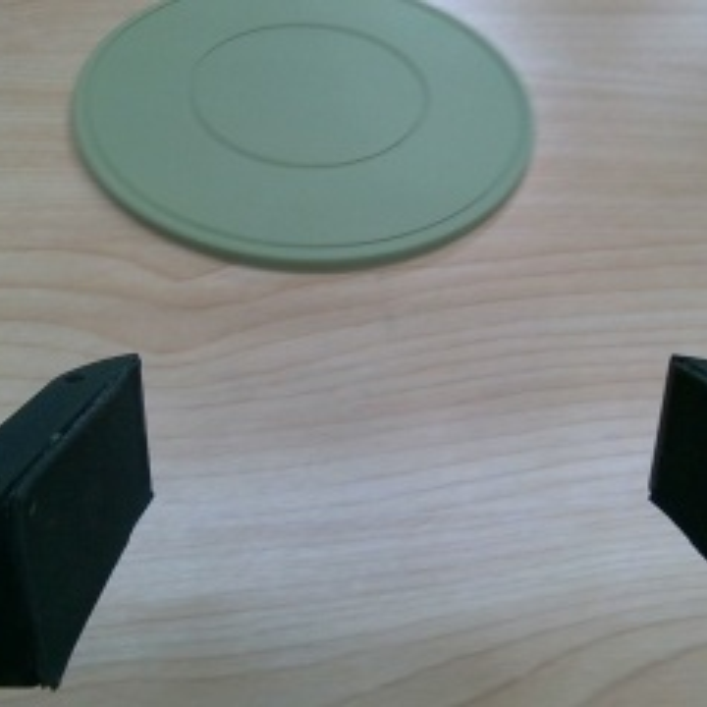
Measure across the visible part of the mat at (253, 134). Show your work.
Real size ~ 15.1 cm
Opposite edges: (75, 134), (531, 134)
Size in pixels = 531 - 75 = 456 px
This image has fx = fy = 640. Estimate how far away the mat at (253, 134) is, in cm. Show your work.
Depth = focal length * real size / size in pixels = 640 * 15.1 / 456 = 21.2 cm
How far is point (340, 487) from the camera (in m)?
0.15
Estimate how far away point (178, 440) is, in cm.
15.3
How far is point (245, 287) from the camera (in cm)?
17.9
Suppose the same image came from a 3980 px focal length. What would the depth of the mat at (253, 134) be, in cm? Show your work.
Depth = focal length * real size / size in pixels = 3980 * 15.1 / 456 = 131.8 cm
